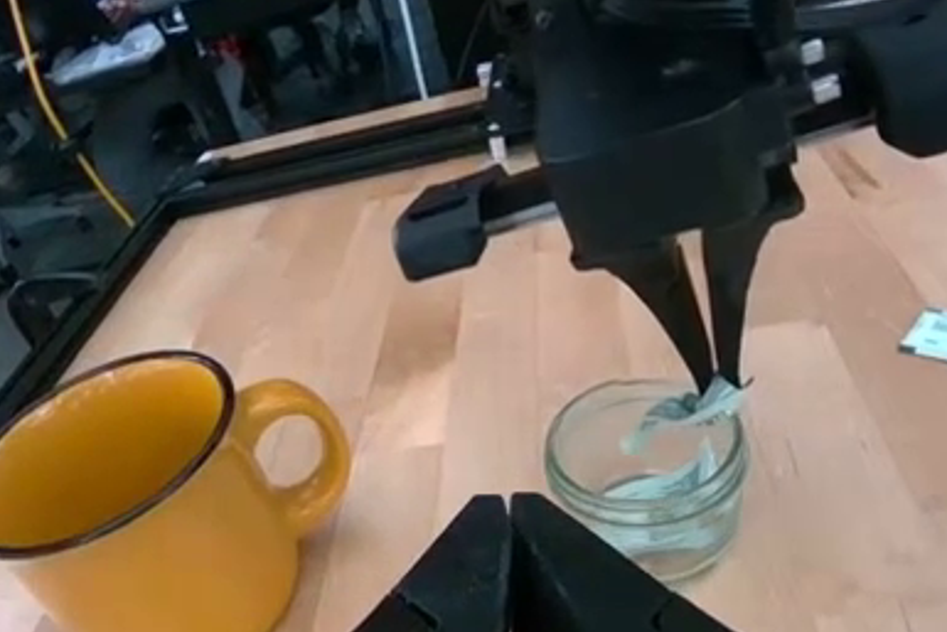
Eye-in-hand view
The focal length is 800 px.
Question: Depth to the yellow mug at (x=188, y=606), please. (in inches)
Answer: 11.8 inches.

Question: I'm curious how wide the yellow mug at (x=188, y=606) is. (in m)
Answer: 0.133 metres.

